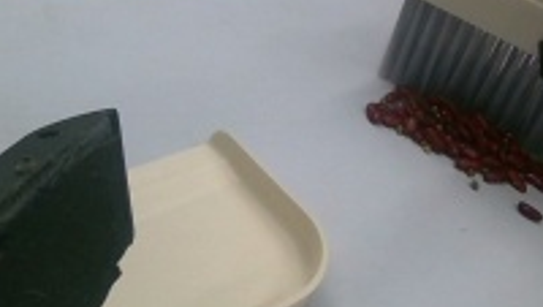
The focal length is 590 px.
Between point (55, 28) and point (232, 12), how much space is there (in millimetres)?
119

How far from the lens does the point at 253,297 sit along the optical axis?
9.55 inches

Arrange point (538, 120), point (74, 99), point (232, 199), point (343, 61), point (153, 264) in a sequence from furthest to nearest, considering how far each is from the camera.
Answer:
point (343, 61), point (538, 120), point (74, 99), point (232, 199), point (153, 264)

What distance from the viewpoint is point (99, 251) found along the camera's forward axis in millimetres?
85

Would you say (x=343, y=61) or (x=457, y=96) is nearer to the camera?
(x=457, y=96)

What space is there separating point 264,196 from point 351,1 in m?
0.260

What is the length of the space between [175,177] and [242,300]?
7.1cm

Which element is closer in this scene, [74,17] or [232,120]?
[232,120]

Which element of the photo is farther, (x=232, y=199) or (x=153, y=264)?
(x=232, y=199)

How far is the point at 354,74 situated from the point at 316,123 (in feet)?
0.222

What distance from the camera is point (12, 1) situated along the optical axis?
14.61 inches

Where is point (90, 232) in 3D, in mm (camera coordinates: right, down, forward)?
(-23, 10, 83)

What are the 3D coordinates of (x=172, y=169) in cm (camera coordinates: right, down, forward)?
(-4.5, 0.7, 28.6)

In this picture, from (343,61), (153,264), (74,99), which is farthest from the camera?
(343,61)

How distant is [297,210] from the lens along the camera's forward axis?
0.866 feet

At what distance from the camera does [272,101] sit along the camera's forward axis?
13.74 inches

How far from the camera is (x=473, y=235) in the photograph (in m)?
0.298

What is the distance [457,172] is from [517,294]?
0.084m

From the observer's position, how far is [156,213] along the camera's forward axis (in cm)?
26.5

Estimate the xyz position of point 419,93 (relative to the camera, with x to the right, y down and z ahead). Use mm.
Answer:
(98, -39, 377)

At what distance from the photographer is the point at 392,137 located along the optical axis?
13.67 inches

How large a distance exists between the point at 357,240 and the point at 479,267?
6.3cm

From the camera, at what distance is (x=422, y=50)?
36.6 centimetres
